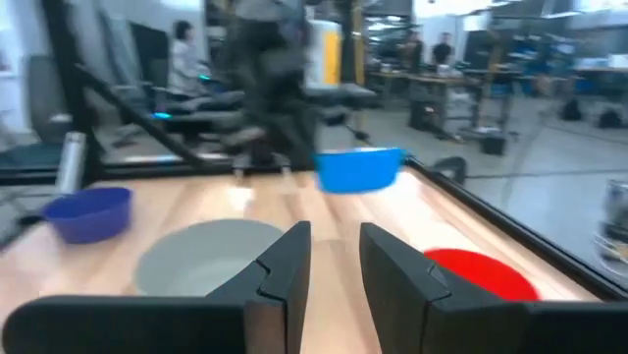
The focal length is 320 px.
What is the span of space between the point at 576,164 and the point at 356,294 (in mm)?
4192

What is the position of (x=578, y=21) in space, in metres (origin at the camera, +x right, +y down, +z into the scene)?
(3.437, -2.014, 4.046)

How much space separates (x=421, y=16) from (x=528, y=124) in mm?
2178

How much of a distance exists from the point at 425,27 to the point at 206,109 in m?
4.248

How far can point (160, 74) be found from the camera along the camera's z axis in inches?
149.34

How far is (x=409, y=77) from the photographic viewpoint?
4569mm

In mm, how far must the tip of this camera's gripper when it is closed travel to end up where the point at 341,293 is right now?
271

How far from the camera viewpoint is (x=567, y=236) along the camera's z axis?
2.097 metres

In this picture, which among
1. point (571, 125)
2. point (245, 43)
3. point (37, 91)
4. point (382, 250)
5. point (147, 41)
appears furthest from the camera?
point (571, 125)

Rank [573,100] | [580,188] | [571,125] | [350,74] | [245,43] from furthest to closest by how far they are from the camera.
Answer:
[571,125] > [573,100] > [580,188] > [350,74] > [245,43]

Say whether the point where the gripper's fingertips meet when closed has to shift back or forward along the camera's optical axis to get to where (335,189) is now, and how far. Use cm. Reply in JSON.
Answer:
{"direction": "forward", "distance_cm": 25.6}

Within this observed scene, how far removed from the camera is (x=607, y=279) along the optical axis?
359 millimetres

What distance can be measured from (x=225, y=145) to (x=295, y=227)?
0.322m

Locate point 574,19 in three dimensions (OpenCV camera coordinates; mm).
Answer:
(3415, -2056, 4079)

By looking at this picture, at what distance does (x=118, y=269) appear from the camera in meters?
0.389

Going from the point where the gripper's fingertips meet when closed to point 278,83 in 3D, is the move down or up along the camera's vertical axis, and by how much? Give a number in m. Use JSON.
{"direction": "up", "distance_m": 0.136}

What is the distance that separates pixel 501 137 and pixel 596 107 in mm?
2146

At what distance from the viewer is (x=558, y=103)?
14.652 feet

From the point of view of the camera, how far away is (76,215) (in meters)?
0.488

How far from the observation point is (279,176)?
2.302 feet

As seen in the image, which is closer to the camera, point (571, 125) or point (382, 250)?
point (382, 250)

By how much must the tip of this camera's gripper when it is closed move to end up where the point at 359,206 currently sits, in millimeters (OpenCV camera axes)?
(76, 32, 455)

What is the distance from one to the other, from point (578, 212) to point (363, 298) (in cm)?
286.4

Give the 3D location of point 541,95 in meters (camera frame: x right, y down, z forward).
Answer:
(3.275, -1.172, 4.474)

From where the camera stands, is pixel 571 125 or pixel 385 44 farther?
pixel 571 125

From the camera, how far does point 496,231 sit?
0.488 m
